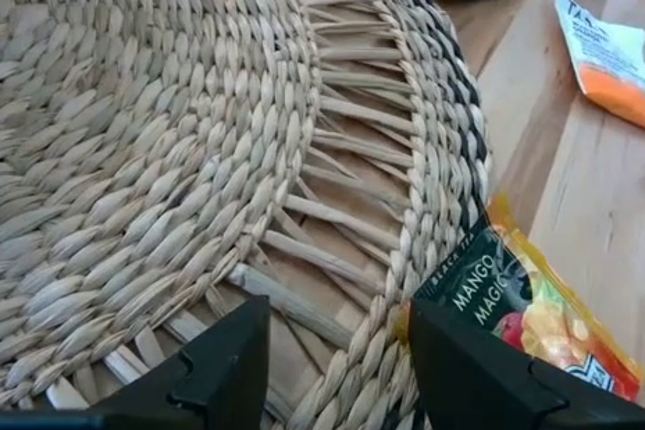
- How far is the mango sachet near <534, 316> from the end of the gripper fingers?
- 6.5 centimeters
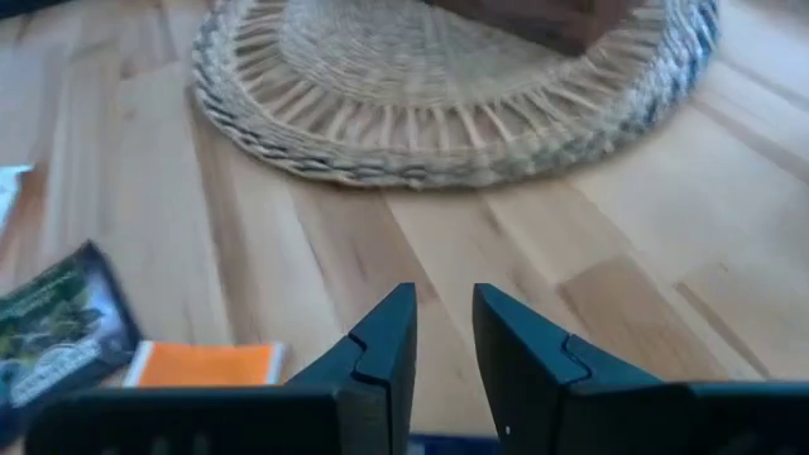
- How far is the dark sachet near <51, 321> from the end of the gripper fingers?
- 19.2 centimeters
